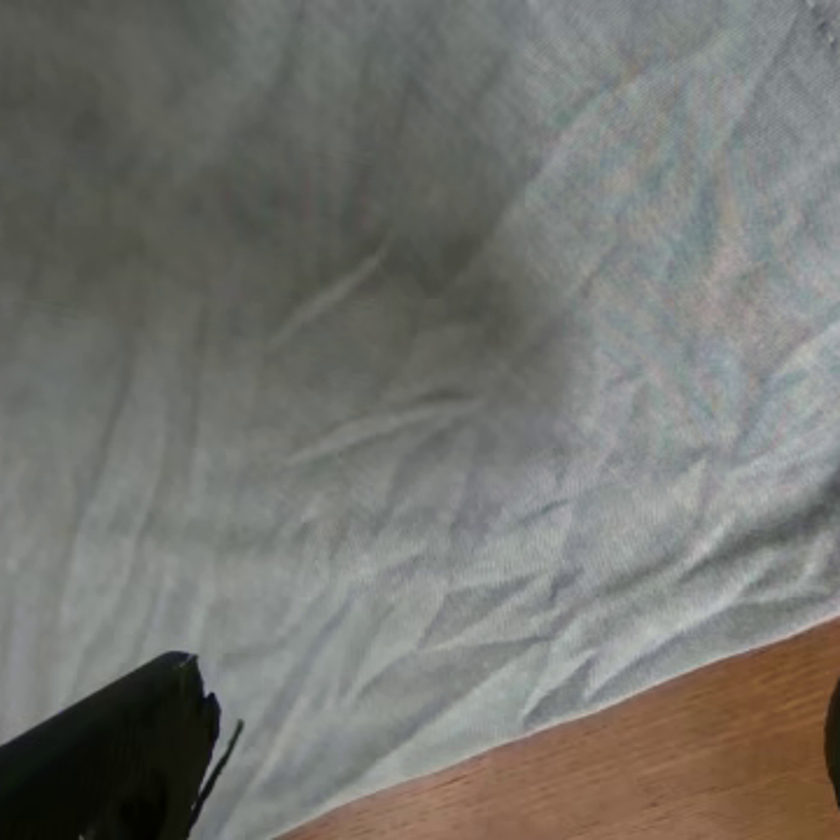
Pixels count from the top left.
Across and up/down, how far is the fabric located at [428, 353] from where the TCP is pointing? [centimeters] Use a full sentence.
For the TCP to aim directly at the fabric, the required in-plane correction is 1.8 cm left and 2.0 cm up.
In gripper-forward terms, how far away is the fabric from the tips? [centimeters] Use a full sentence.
The forward offset of the fabric from the gripper's fingertips along the gripper's pointing direction is 7.2 cm.
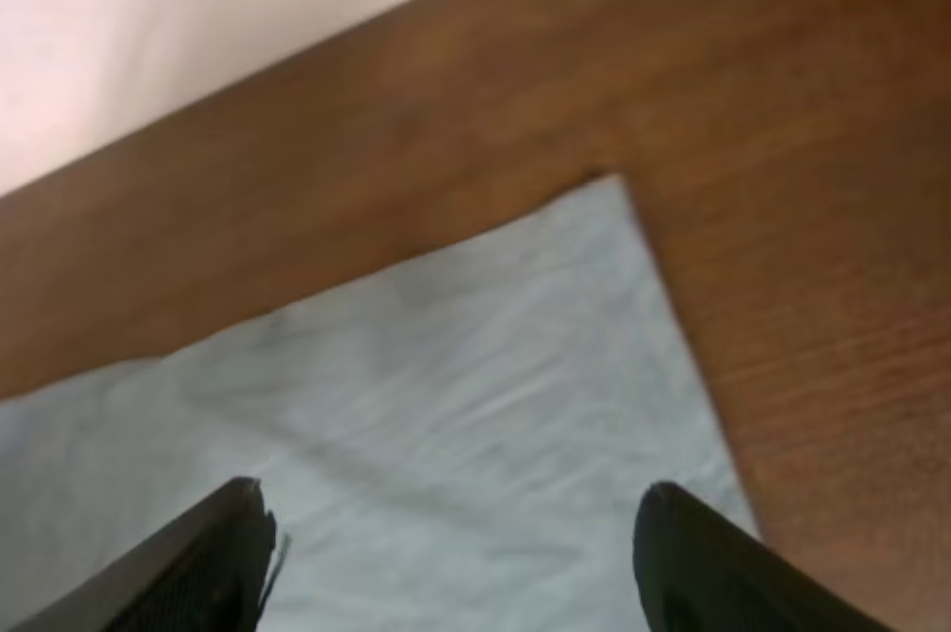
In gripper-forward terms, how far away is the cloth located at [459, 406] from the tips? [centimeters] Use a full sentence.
The forward offset of the cloth located at [459, 406] from the gripper's fingertips along the gripper's pointing direction is 13.7 cm.
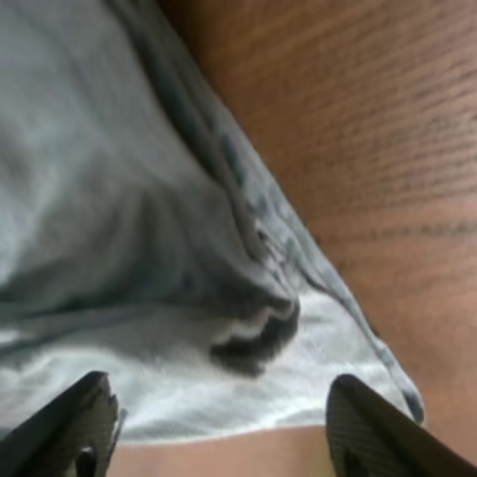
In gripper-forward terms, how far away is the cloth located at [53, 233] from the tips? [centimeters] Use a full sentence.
The forward offset of the cloth located at [53, 233] from the gripper's fingertips along the gripper's pointing direction is 5.5 cm.
